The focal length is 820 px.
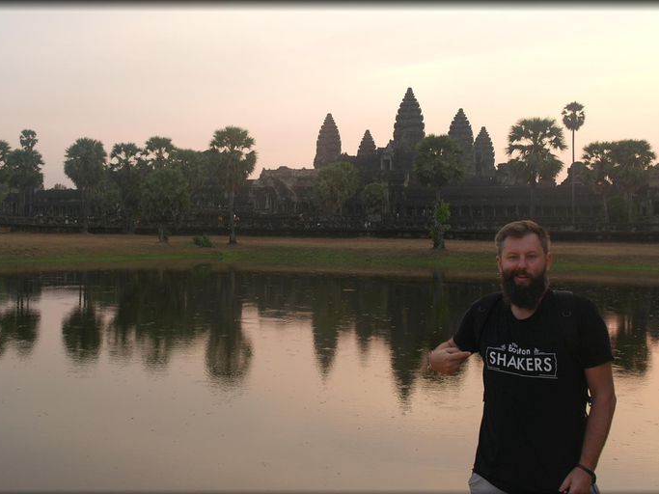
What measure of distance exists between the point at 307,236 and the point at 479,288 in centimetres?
3139

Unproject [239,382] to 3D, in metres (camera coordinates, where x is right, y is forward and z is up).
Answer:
(-1.36, 12.39, -2.05)

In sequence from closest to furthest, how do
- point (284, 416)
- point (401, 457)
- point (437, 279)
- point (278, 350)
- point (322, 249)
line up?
1. point (401, 457)
2. point (284, 416)
3. point (278, 350)
4. point (437, 279)
5. point (322, 249)

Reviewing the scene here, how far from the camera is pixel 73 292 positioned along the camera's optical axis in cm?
2509

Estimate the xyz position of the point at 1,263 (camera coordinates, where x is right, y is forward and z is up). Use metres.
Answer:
(-14.69, 36.56, -0.76)

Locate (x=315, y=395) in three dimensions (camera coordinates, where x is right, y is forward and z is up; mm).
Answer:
(-193, 11663, -2112)

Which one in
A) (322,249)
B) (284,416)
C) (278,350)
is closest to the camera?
(284,416)

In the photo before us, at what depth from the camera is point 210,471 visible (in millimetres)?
8112

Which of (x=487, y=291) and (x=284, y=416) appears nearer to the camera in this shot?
(x=284, y=416)

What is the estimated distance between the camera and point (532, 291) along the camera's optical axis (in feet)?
14.4

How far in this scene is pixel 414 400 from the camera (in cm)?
1127

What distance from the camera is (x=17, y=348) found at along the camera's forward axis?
14.9 meters

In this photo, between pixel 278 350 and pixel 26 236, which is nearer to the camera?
pixel 278 350

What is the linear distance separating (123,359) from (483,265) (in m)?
29.3

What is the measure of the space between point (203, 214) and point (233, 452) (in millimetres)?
64943

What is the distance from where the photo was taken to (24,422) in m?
9.80

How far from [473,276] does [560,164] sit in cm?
2277

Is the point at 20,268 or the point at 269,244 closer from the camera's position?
the point at 20,268

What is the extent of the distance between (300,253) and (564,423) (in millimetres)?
42362

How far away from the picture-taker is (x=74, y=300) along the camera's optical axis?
22.9m

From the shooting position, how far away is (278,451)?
29.3 feet

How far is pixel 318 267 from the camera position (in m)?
39.3

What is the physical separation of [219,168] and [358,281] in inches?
1038
